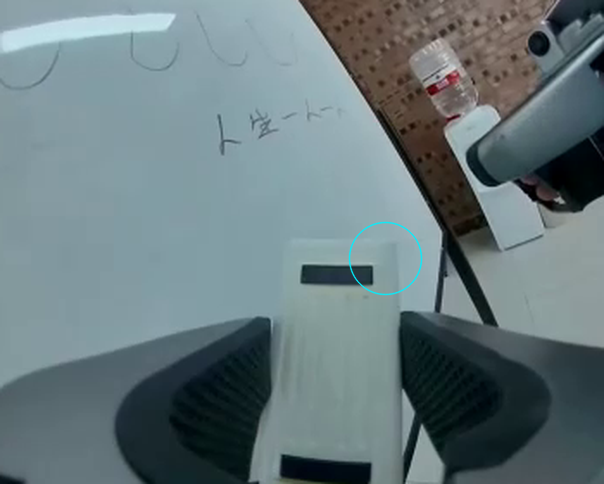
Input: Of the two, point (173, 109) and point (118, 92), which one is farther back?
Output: The farther one is point (173, 109).
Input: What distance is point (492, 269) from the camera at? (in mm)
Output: About 1388mm.
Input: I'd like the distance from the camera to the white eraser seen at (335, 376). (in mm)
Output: About 100mm from the camera.
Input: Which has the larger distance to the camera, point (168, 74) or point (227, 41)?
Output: Farther: point (227, 41)
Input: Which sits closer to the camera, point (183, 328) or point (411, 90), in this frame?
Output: I'd say point (183, 328).
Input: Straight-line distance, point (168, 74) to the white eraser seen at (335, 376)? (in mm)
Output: It comes to 240mm.
